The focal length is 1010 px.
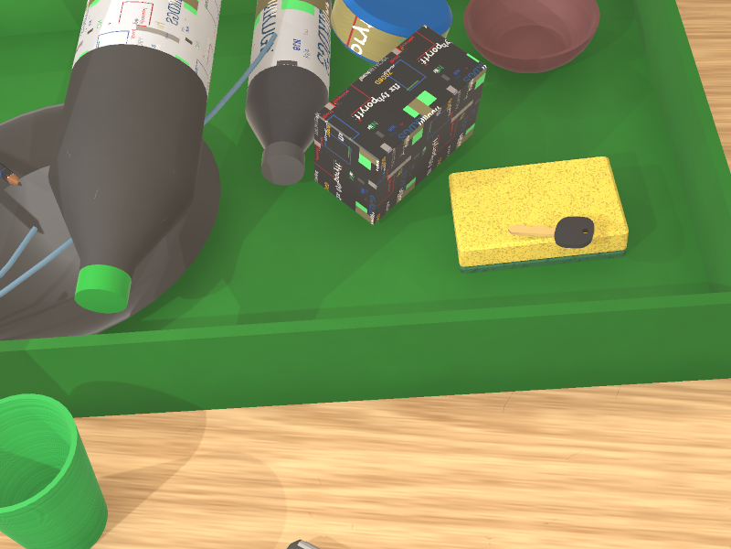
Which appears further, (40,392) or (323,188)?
(323,188)

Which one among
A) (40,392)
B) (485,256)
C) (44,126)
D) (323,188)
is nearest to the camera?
(40,392)

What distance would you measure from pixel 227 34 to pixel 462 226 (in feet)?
1.039

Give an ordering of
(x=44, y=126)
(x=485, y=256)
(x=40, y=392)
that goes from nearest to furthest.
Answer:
1. (x=40, y=392)
2. (x=485, y=256)
3. (x=44, y=126)

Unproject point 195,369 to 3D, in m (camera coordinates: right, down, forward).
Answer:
(-0.099, 0.055, 0.585)

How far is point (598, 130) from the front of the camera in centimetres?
72.9

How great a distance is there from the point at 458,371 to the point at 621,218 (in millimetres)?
153

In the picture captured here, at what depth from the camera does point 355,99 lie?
650 millimetres

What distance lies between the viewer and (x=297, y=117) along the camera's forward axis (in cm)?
70.5

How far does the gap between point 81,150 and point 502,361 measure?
0.272 m

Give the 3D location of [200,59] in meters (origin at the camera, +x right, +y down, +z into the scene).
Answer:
(-0.107, -0.138, 0.650)

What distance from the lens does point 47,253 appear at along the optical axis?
0.708m

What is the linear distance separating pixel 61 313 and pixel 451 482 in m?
0.282

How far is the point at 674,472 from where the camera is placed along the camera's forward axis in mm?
560

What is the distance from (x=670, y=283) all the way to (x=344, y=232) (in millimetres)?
218

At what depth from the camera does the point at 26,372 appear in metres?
0.587

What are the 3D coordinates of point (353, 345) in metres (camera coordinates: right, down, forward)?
(-0.007, 0.040, 0.566)

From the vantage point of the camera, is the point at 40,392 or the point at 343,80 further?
the point at 343,80

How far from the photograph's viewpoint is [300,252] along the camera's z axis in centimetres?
68.8

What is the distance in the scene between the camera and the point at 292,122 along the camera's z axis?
2.305ft

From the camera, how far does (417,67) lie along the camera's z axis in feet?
2.187

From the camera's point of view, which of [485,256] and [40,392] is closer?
[40,392]

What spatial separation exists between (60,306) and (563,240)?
0.333 m
